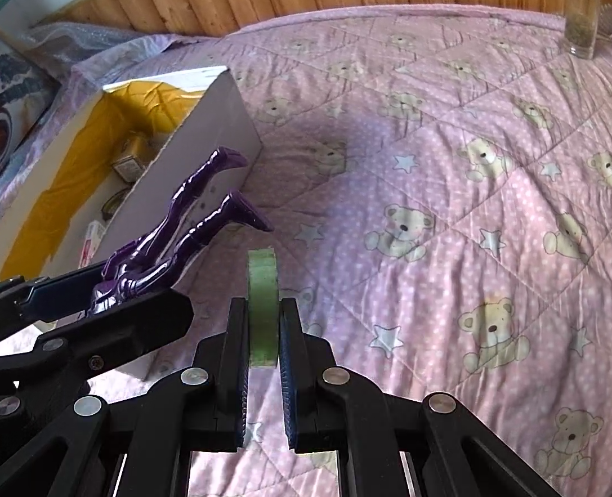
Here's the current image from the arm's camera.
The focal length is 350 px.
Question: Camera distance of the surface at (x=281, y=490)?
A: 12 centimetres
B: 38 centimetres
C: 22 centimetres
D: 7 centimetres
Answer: C: 22 centimetres

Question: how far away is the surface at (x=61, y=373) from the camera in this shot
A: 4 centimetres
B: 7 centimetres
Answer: B: 7 centimetres

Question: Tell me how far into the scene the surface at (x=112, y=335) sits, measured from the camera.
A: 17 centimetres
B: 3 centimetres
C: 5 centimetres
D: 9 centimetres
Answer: D: 9 centimetres

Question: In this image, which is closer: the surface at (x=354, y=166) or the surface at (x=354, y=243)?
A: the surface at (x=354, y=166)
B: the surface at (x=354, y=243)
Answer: B: the surface at (x=354, y=243)

